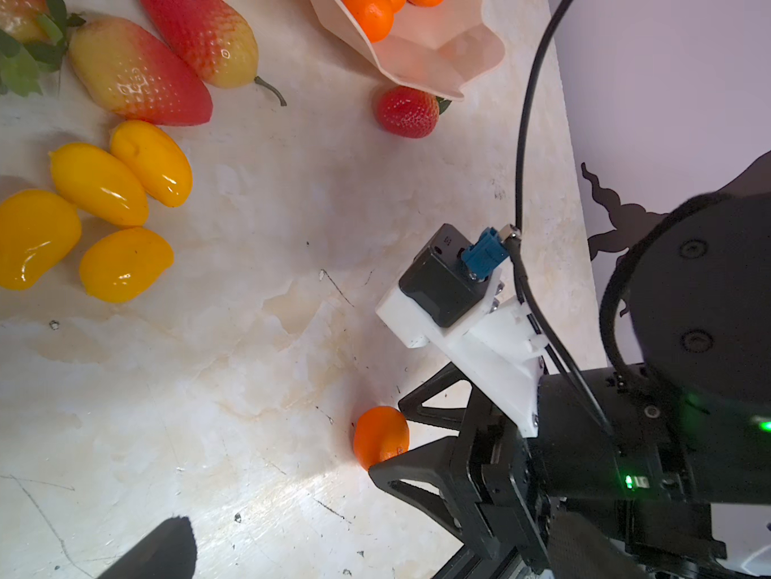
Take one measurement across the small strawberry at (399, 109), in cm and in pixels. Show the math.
True size ~ 5.3 cm
Opposite edges: (377, 102), (437, 122)
Size in pixels = sqrt((437 - 377)**2 + (122 - 102)**2) = 63 px
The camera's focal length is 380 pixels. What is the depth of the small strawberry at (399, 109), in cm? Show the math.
Distance from the camera = focal length * true size / size in pixels = 380 * 5.3 / 63 = 32.0 cm
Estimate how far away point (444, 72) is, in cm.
28.5
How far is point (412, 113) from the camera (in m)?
0.297
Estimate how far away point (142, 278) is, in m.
0.166
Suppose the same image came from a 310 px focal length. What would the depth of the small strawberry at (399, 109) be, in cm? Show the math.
Distance from the camera = focal length * true size / size in pixels = 310 * 5.3 / 63 = 26.1 cm
